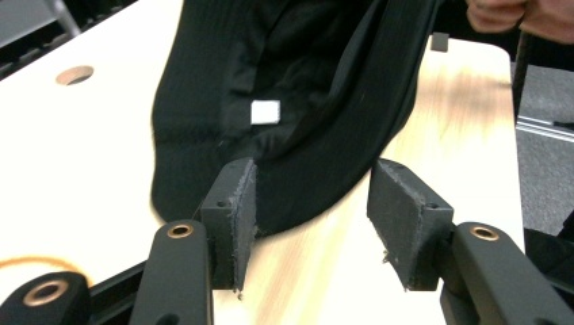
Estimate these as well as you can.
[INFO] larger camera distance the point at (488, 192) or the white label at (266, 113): the white label at (266, 113)
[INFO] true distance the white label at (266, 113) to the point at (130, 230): 163 millimetres
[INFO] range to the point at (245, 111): 303 millimetres
